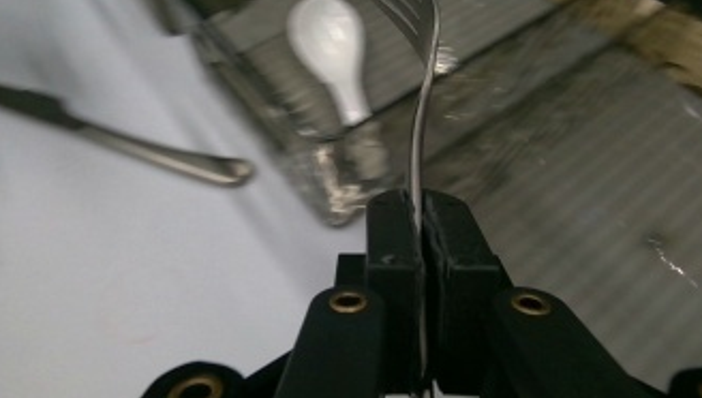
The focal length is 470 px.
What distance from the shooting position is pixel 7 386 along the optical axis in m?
0.209

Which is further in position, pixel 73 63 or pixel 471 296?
pixel 73 63

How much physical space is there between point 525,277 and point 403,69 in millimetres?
153

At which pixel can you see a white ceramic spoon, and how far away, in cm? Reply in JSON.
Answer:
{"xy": [332, 41], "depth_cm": 29.4}

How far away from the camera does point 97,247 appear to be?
0.243m

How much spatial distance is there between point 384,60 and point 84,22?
218 millimetres

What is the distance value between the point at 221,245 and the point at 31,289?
0.093 metres

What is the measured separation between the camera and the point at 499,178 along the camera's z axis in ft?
0.841

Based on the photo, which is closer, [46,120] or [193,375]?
[193,375]

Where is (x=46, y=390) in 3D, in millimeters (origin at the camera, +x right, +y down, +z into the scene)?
(-133, 84, 208)

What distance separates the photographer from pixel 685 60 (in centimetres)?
29.3

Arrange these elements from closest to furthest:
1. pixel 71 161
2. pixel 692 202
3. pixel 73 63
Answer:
pixel 692 202
pixel 71 161
pixel 73 63

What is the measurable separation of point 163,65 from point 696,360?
34.0cm

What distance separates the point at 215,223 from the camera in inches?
9.73

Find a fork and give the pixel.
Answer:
(424, 37)

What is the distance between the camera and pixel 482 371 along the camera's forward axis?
0.246ft

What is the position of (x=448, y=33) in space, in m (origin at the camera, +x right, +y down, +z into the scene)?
(0.068, -0.115, 0.319)

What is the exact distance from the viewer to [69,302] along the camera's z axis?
22.8 cm

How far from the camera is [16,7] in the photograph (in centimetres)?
34.6
